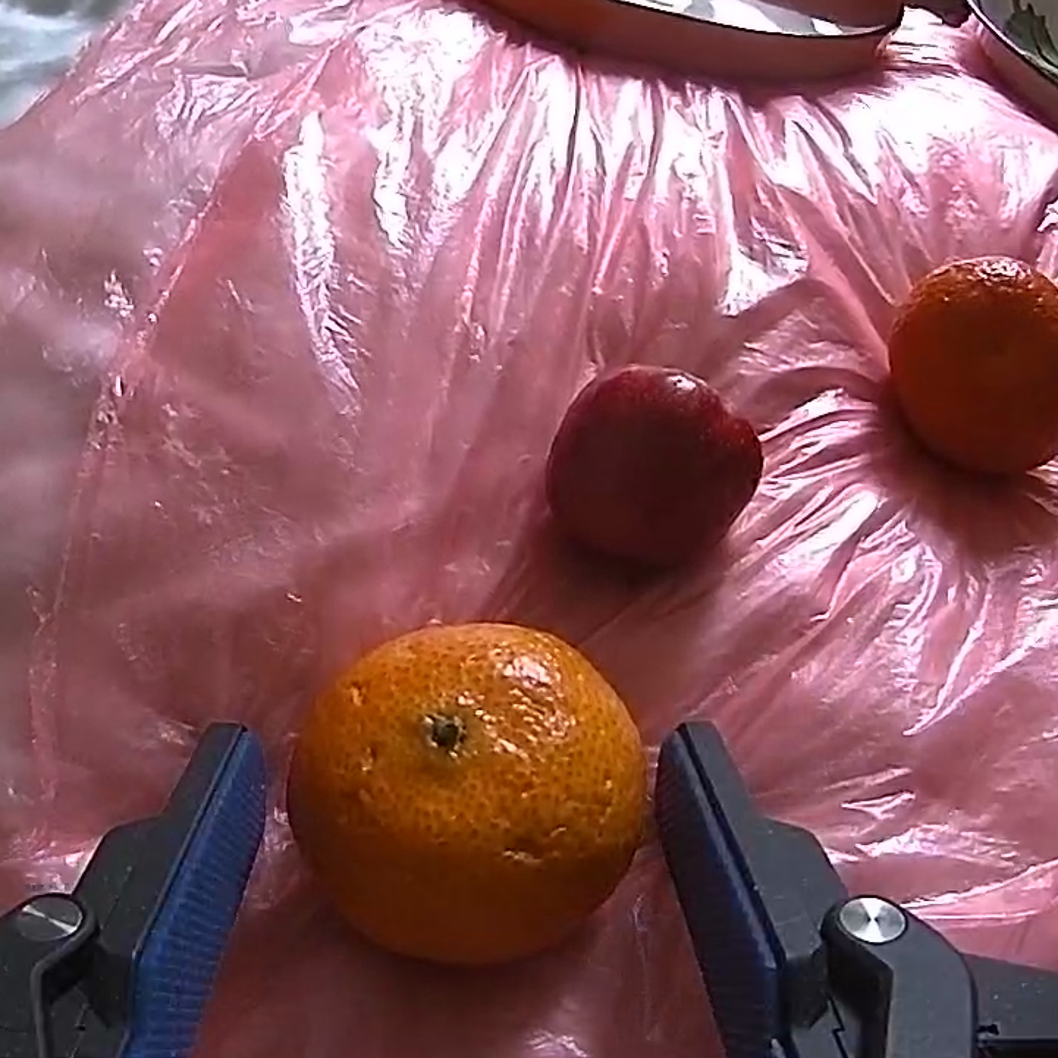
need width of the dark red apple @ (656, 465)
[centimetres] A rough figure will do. 3 cm
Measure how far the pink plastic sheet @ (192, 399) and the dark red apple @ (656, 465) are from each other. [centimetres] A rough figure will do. 7 cm
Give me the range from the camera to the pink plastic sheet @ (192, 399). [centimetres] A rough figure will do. 14 cm
